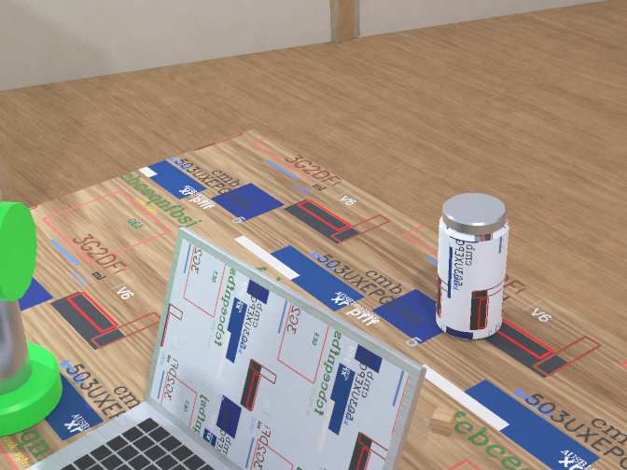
The z-distance from the camera to the block located at column 443, row 421 is 104.6 cm.
Along the camera's viewing axis, the spot at column 58, row 194 is 286.6 cm out.
From the look of it, the spot at column 154, row 331 is 121.7 cm from the camera.
From where the picture was taken, the jar located at column 471, row 266 is about 112.8 cm away.
Seen from the camera, the spot at column 428, row 419 lies at a depth of 107.6 cm.
